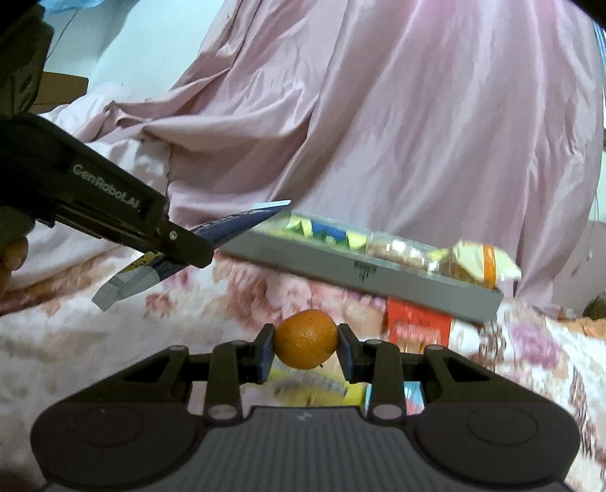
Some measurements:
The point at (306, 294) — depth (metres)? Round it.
0.32 metres, roughly.
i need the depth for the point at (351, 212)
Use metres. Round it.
It's about 0.58 metres away.
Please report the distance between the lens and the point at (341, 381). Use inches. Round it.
The depth is 9 inches.
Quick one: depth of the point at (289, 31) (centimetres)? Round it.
The point at (289, 31) sits about 50 centimetres away.
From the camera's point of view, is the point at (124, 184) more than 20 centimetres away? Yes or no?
no
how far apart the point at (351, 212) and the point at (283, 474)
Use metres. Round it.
Roughly 0.57 metres in a straight line.
